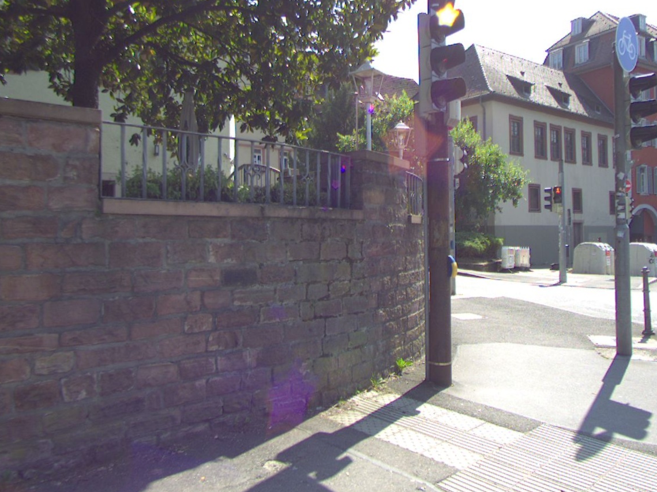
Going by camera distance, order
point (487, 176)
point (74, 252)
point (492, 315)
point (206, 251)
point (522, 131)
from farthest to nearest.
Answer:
point (522, 131) → point (487, 176) → point (492, 315) → point (206, 251) → point (74, 252)

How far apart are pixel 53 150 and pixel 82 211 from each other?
0.36 m

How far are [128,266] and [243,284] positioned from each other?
0.84 meters

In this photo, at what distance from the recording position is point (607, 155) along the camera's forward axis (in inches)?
1682

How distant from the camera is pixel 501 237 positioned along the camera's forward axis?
27.5 m

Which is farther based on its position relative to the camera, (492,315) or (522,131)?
(522,131)

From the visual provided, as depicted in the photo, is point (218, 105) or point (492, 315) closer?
point (492, 315)

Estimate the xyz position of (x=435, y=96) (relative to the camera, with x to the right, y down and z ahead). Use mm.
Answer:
(905, -1221, 4854)

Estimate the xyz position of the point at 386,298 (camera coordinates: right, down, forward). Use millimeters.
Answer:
(524, 459, 5214)

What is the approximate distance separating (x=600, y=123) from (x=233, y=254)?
1719 inches

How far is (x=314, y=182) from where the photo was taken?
4675 millimetres

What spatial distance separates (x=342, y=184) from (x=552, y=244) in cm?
3542

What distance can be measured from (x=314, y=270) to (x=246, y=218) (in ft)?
2.36

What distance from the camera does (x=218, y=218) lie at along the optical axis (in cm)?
380

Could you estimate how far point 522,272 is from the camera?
23.4m

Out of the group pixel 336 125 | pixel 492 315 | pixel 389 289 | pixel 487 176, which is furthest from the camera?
pixel 336 125

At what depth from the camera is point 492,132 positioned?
109 ft

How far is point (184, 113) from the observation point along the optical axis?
982 centimetres

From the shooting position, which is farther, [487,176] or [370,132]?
[487,176]

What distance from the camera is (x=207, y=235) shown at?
3.78 metres

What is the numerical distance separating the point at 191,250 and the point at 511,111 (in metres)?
33.8

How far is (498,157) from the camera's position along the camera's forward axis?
94.9 feet

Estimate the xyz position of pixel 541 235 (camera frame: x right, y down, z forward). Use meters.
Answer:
(13.31, -0.66, 36.32)
